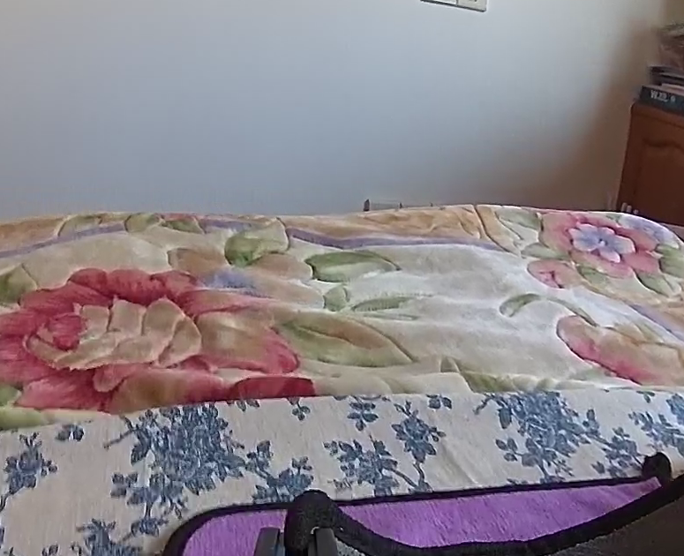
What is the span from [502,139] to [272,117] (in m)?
0.585

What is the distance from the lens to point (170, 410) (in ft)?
1.203

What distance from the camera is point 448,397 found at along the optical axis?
0.408 metres

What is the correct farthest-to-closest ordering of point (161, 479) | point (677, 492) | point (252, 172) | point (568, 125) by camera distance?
point (568, 125) > point (252, 172) > point (161, 479) > point (677, 492)

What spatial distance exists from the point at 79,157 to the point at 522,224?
99.7cm

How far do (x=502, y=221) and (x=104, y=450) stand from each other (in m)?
0.652

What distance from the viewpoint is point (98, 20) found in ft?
4.242

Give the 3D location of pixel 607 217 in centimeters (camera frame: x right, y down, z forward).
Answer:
(38.9, -10.0, 91.4)

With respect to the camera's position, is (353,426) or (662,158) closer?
(353,426)

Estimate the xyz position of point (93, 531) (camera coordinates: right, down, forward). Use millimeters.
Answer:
(-114, 113, 269)

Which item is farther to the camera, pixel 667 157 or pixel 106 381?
pixel 667 157

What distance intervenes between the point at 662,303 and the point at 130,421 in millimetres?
630

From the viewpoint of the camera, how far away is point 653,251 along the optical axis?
854 mm

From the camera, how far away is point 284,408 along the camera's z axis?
382 millimetres

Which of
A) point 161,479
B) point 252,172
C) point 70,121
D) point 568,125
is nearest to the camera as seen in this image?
point 161,479

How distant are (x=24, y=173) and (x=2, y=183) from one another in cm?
5.7

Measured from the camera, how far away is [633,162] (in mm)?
1699

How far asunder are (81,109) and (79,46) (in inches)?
5.74

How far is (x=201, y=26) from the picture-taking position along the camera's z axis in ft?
4.464

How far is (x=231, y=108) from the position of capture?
144.2 centimetres

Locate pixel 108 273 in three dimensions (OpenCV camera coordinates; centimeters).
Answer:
(-22.6, -0.9, 61.2)

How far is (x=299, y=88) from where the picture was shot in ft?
4.812
